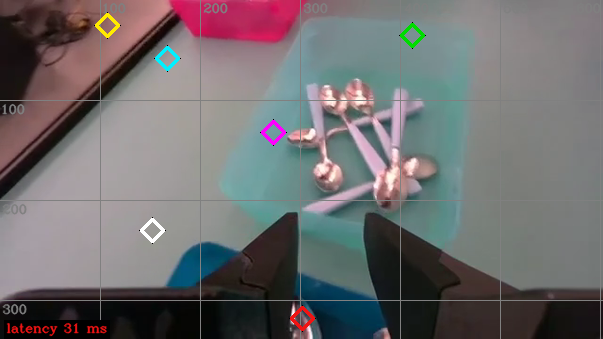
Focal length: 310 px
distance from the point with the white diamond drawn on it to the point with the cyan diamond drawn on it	29.9 centimeters
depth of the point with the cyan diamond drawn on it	47.8 centimeters
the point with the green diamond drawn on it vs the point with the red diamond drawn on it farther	The point with the green diamond drawn on it
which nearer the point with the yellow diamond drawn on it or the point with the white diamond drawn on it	The point with the white diamond drawn on it
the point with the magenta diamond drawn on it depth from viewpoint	36.0 centimeters
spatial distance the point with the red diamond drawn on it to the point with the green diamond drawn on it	31.4 centimeters
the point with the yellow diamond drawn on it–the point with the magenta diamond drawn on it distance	275.4 centimeters
